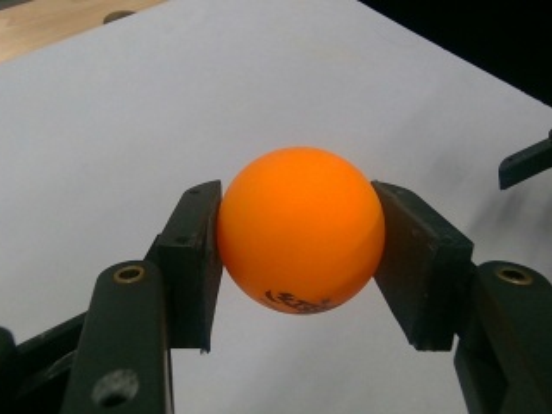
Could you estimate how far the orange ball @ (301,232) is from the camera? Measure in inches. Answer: The orange ball @ (301,232) sits about 2.7 in away.
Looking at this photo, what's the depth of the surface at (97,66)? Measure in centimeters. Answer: 31.4 cm from the camera.
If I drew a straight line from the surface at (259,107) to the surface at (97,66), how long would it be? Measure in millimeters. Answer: They're about 144 mm apart.
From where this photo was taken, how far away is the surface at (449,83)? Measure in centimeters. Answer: Estimated at 41.3 cm.
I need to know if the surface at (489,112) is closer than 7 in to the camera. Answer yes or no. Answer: no
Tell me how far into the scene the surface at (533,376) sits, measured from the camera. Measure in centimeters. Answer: About 4.8 cm.
